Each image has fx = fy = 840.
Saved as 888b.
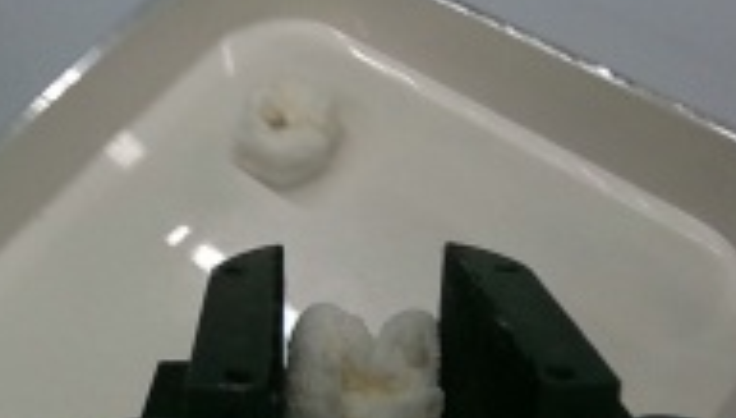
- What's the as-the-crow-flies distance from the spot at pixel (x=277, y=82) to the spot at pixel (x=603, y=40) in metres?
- 0.070 meters
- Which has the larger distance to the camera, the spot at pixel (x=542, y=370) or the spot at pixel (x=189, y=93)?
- The spot at pixel (x=189, y=93)
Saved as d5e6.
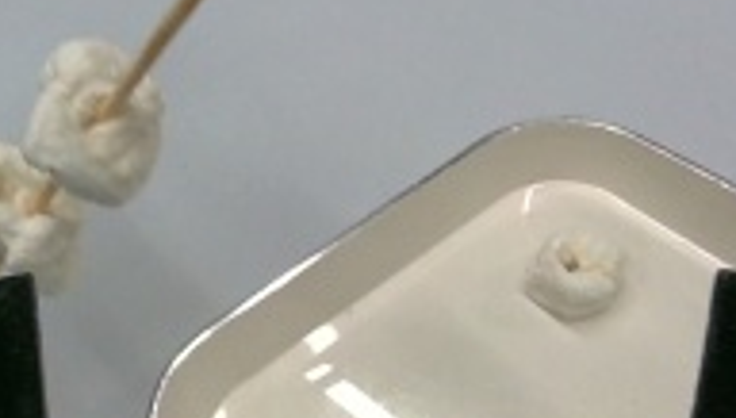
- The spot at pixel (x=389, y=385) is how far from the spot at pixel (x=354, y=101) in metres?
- 0.119 meters
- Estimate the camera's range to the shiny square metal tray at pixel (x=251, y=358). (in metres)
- 0.214 meters
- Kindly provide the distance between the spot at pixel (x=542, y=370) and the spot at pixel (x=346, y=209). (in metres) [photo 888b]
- 0.099 meters
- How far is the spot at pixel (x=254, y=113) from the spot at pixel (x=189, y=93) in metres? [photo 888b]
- 0.030 meters
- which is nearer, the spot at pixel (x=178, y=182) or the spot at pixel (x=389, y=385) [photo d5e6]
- The spot at pixel (x=389, y=385)
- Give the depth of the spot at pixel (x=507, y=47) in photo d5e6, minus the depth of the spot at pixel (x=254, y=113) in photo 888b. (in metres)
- 0.125 meters
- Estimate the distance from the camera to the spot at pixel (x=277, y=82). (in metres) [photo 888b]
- 0.174 meters
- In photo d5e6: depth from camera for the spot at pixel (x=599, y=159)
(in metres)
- 0.234 meters
